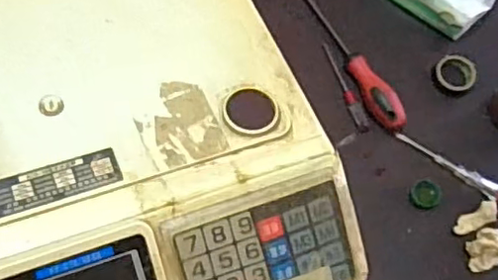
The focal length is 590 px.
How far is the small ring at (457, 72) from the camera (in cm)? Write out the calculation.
Endpoints: (432, 74), (477, 74)
Actual size ≈ 5.5 cm
Size in pixels = 477 − 432 = 45 px
Distance = focal length × actual size ÷ size in pixels = 590 × 5.5 ÷ 45 = 72.1 cm
